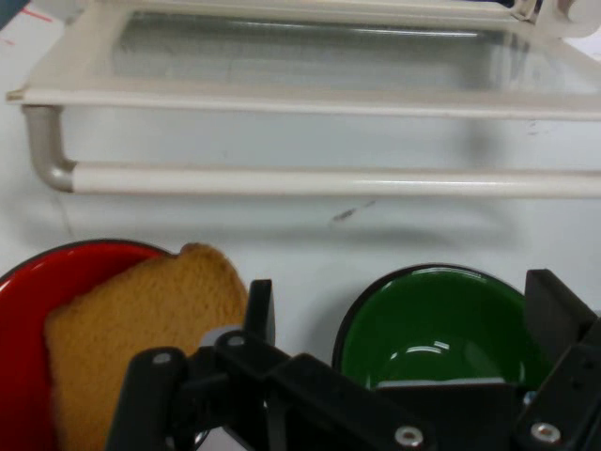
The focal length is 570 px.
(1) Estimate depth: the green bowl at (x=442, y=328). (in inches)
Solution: The range from the camera to the green bowl at (x=442, y=328) is 16.1 in.
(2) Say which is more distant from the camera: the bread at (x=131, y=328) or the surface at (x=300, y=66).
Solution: Comparing the bread at (x=131, y=328) with the surface at (x=300, y=66), the object at greater depth is the surface at (x=300, y=66).
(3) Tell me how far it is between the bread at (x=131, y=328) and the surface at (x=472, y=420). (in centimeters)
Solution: Straight-line distance, the bread at (x=131, y=328) to the surface at (x=472, y=420): 27.2 cm.
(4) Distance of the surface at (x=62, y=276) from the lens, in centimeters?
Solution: The surface at (x=62, y=276) appears at a camera distance of 35.9 cm.
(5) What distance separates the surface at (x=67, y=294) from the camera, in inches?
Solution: From where the picture was taken, the surface at (x=67, y=294) is about 14.5 in away.
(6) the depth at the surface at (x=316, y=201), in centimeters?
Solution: The surface at (x=316, y=201) appears at a camera distance of 47.6 cm.
